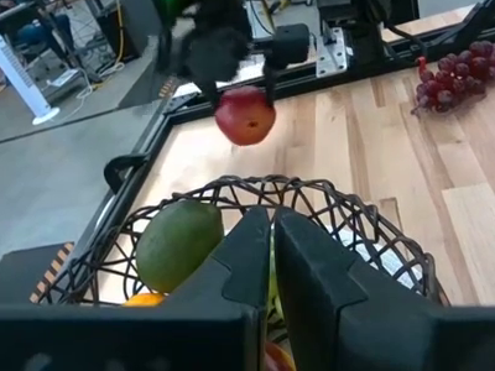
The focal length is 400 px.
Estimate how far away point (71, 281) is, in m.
0.47
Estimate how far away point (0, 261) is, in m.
2.21
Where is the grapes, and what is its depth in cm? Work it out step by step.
Pixel: (465, 73)
Edges: (453, 54), (471, 96)
Size in pixels = √((471 - 453)² + (96 - 54)²) = 46 px
Actual size ≈ 5.8 cm
Distance from the camera = focal length · actual size / size in pixels = 400 · 5.8 / 46 = 50.4 cm
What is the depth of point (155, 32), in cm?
39.3
